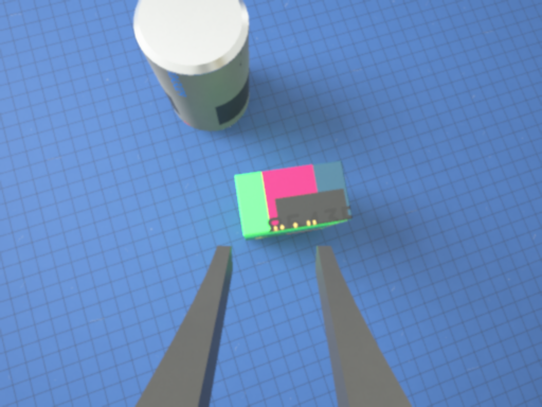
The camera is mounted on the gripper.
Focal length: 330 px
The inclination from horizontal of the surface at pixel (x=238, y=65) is 90 deg.
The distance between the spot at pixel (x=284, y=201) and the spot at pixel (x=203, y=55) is 105 millimetres.
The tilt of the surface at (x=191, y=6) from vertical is 90 deg.
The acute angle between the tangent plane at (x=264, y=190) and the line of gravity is 90 deg.
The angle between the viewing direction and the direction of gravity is 9 deg.
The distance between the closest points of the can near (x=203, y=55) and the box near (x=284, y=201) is 67 millimetres.
